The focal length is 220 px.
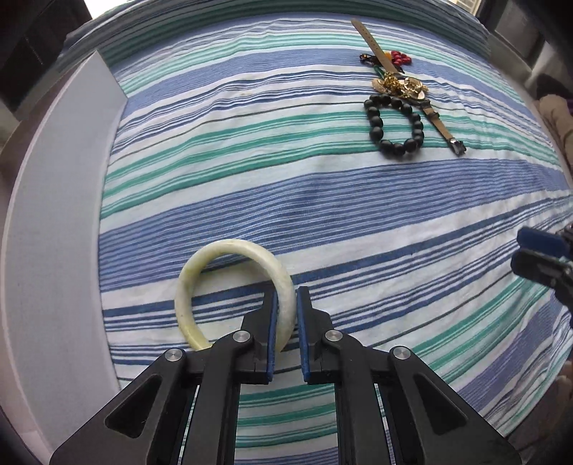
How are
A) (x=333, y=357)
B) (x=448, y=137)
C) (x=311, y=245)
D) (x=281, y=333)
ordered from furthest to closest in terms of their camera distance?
(x=448, y=137) > (x=311, y=245) > (x=281, y=333) > (x=333, y=357)

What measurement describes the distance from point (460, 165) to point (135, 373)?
0.336 m

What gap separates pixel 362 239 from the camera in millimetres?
140

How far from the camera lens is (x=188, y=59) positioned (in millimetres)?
212

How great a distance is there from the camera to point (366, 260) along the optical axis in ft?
0.448

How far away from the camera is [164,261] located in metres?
0.138

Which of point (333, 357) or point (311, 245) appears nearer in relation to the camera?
point (333, 357)

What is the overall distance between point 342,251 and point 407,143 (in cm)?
11.0

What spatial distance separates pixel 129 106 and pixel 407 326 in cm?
36.5

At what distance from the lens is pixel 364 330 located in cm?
12.4

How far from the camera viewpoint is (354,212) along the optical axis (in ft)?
0.478

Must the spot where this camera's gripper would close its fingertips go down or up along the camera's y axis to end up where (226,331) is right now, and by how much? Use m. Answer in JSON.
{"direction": "down", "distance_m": 0.024}

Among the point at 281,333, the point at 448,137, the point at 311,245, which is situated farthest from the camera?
the point at 448,137

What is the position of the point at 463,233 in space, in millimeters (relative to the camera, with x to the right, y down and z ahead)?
(150, -2, 140)

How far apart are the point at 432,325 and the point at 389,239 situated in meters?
0.072

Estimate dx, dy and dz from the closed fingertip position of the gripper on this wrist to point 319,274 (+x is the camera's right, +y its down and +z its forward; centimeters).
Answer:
(2.2, -1.1, 0.4)

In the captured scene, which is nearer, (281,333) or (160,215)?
(281,333)

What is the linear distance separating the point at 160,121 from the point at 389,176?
221 mm

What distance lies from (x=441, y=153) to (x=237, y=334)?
0.222 metres

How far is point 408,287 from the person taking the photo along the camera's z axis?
13.1cm

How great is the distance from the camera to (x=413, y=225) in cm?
14.2

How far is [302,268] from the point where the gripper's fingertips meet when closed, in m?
0.019

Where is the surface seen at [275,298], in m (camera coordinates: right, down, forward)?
(-0.004, 0.031, 0.106)

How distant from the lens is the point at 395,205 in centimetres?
14.7

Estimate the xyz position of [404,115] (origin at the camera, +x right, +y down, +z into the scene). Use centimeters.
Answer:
(12.1, -12.1, 17.4)

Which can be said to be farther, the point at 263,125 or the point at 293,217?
the point at 263,125

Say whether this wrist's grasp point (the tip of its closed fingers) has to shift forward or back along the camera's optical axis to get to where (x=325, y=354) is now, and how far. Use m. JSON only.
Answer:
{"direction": "back", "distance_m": 0.059}
